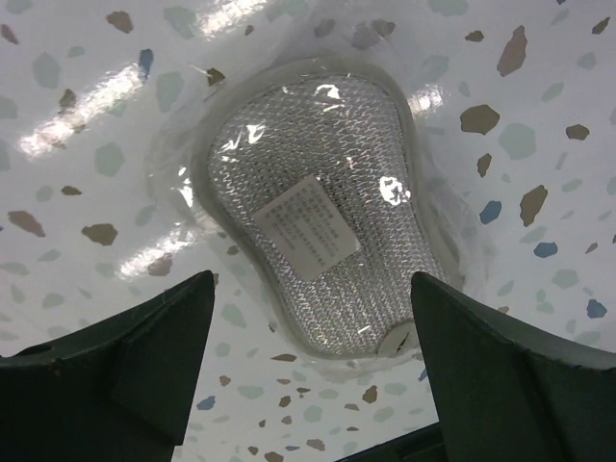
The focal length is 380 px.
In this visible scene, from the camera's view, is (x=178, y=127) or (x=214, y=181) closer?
(x=214, y=181)

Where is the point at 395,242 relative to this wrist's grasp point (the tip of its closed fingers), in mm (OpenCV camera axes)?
(36, -16, 17)

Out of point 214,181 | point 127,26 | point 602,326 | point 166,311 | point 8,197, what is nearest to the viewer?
point 166,311

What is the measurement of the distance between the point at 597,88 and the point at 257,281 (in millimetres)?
219

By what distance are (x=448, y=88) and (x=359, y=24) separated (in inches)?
2.18

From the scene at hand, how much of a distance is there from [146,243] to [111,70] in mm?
96

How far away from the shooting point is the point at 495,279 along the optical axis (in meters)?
0.25

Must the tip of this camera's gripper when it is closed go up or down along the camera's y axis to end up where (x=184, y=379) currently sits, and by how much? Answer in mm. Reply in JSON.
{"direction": "down", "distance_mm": 26}

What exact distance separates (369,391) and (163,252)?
0.19 m

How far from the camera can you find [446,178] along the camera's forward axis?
8.54 inches

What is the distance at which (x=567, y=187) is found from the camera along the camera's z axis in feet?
0.73

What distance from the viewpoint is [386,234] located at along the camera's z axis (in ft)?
0.54

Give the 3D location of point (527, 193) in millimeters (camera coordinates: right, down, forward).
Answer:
(127, -26, 225)

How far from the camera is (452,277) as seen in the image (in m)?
0.18

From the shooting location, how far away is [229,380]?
283mm

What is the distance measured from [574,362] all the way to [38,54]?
0.23 metres

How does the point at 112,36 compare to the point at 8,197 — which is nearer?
the point at 112,36

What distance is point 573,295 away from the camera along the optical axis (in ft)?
0.87

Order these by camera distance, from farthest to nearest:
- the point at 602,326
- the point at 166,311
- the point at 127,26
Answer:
the point at 602,326, the point at 127,26, the point at 166,311

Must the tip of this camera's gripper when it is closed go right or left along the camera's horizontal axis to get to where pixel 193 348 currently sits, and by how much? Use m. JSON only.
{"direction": "left", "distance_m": 0.038}

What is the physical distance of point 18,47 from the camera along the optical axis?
0.571ft

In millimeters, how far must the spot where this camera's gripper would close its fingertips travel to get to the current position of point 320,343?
60

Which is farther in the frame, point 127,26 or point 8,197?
point 8,197

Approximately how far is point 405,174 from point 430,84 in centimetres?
6.7

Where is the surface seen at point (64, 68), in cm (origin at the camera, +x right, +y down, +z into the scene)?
(-12.1, -8.0, 17.9)

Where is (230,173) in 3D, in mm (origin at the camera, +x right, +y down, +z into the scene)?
(-33, -25, 149)

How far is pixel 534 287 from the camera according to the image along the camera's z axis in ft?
0.85
